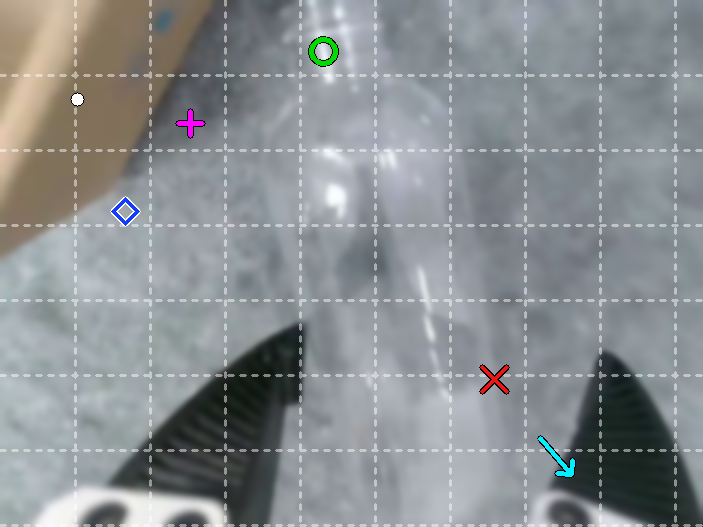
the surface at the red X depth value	15 cm
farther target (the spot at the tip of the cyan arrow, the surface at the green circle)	the surface at the green circle
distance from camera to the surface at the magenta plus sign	12 cm
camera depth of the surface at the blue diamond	13 cm
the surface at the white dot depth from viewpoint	8 cm
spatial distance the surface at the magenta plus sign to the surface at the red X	11 cm
